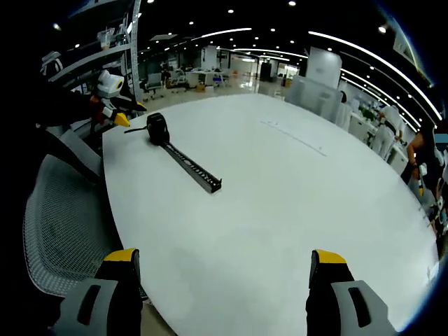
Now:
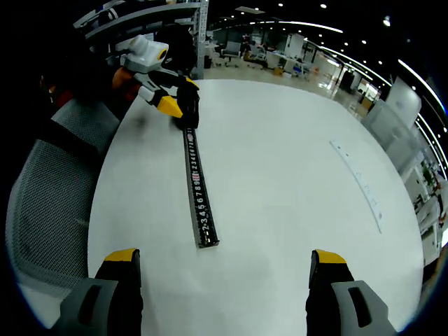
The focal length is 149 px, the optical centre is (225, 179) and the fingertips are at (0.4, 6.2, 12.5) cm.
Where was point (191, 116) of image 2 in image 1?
[163, 133]
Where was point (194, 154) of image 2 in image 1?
[184, 158]
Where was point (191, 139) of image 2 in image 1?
[172, 149]
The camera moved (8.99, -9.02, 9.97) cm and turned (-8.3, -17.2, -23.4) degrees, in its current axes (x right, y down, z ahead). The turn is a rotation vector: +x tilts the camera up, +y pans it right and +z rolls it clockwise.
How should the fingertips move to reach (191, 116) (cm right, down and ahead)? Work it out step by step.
Same point in image 1: (163, 133)
Lens distortion: small
Without the rotation = (163, 133) rotated by (8.3, 17.2, 23.4) degrees = (235, 99)
Shift in x = 235 - 191 = 44 px
Pixels from centre = 235 - 225 = 10 px
Depth = (focal length · move right - pixels from centre · move ahead) / shift = (149 · 8.99 - 10 · 9.97) / 44 = (1339.51 - 99.7) / 44 = 1239.81 / 44 = 28.2 cm
Right of the camera ≈ -7.1 cm
Down from the camera ≈ -13.0 cm
Offset = (right, down, depth) - fingertips = (-7.1, -13.0, 28.2) - (0.4, 6.2, 12.5) = (-7.5, -19.2, 15.7) cm
Between the fingers? no
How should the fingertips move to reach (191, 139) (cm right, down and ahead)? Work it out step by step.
Same point in image 1: (172, 149)
Lens distortion: small
Without the rotation = (172, 149) rotated by (8.3, 17.2, 23.4) degrees = (237, 118)
Shift in x = 237 - 191 = 46 px
Pixels from centre = 237 - 225 = 12 px
Depth = (focal length · move right - pixels from centre · move ahead) / shift = (149 · 8.99 - 12 · 9.97) / 46 = (1339.51 - 119.64) / 46 = 1219.87 / 46 = 26.5 cm
Right of the camera ≈ -6.4 cm
Down from the camera ≈ -7.4 cm
Offset = (right, down, depth) - fingertips = (-6.4, -7.4, 26.5) - (0.4, 6.2, 12.5) = (-6.8, -13.6, 14.0) cm
Between the fingers? no
